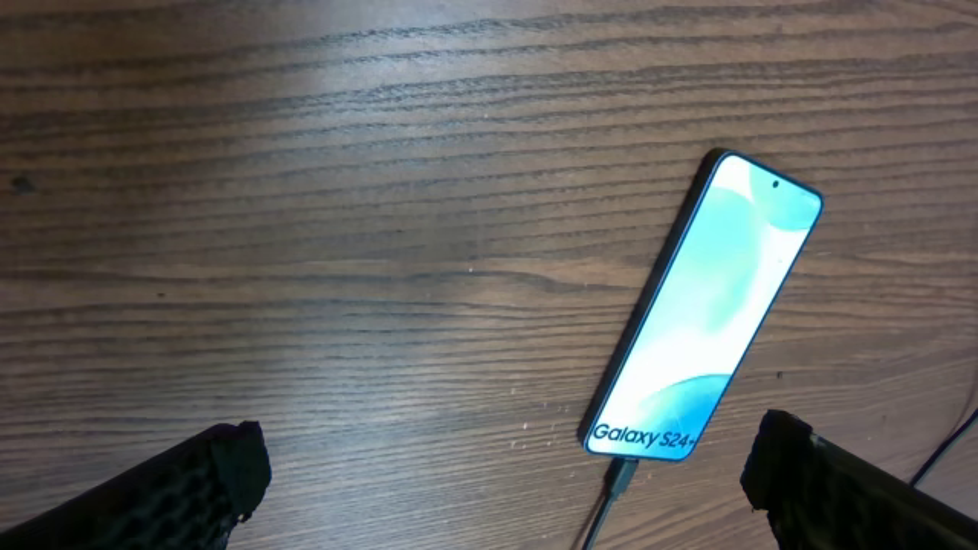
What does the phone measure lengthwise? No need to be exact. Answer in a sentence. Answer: Measured along its longest side, the phone is about 156 mm.
